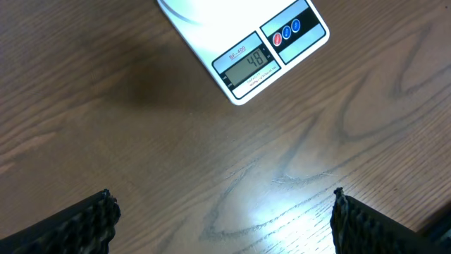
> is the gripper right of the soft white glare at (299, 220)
No.
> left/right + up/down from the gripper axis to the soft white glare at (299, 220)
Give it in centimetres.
Right by 9.2 centimetres, down by 15.8 centimetres.
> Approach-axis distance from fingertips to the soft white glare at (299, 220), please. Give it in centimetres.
About 13.5 centimetres.
